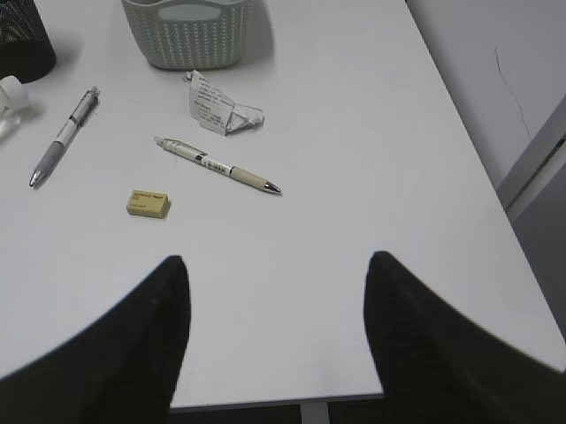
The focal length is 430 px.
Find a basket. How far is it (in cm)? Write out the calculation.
Location: (181, 34)
Edges: (133, 34), (247, 34)
Apparent size = 247 - 133 = 114 px
True size: about 12.7 cm
Distance from the camera = focal length * true size / apparent size = 430 * 12.7 / 114 = 47.9 cm
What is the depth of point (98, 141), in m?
0.454
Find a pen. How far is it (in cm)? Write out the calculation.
Location: (173, 146)
Edges: (154, 137), (281, 193)
Apparent size = sqrt((281 - 154)^2 + (193 - 137)^2) = 139 px
True size: about 14.8 cm
Distance from the camera = focal length * true size / apparent size = 430 * 14.8 / 139 = 45.8 cm
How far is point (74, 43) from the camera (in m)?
0.551
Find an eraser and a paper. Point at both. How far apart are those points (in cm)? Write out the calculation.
Eraser: pixel (146, 203), depth: about 39.6 cm
Paper: pixel (217, 112), depth: about 46.0 cm
Offset in the image plane: about 11.0 cm
Depth offset = 46.0 - 39.6 = 6.4 cm
Distance = sqrt(offset in the image plane^2 + depth offset^2) = sqrt(11.0^2 + 6.4^2) = 12.7 cm
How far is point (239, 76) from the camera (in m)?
0.533
